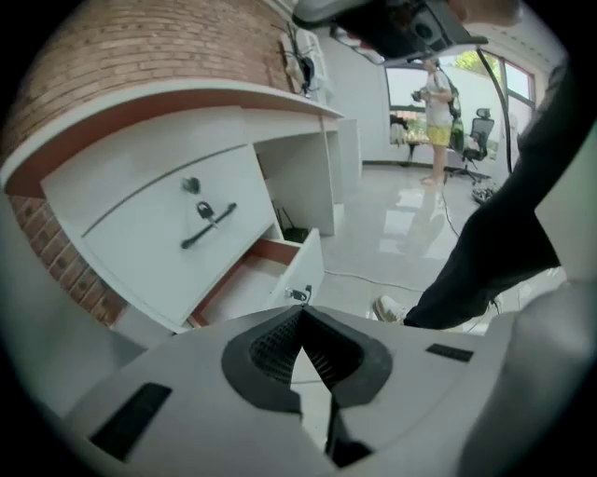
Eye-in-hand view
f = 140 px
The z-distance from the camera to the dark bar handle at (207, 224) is 19.4 centimetres.
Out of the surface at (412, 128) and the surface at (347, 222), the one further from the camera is the surface at (412, 128).
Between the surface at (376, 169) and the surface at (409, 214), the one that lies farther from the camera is the surface at (376, 169).
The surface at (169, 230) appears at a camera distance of 14.3 centimetres.
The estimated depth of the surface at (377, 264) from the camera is 72.0 centimetres.
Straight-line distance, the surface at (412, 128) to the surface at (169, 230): 330.4 centimetres.
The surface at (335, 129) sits 73.2 centimetres from the camera.
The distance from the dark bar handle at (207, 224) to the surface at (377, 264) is 79.5 centimetres.
